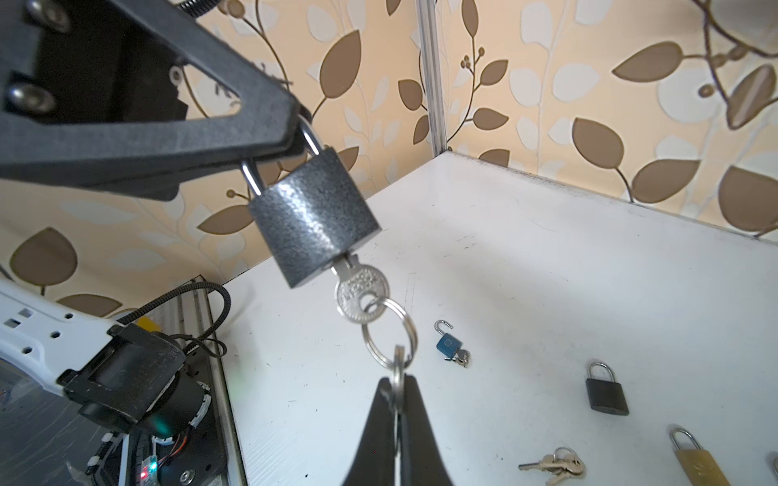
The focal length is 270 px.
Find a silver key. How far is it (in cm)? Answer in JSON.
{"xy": [360, 279], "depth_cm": 9.2}
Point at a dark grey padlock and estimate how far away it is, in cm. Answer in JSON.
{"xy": [312, 215], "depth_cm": 8.2}
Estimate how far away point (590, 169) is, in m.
0.57
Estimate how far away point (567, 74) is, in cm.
52.1
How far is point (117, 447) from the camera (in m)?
0.34
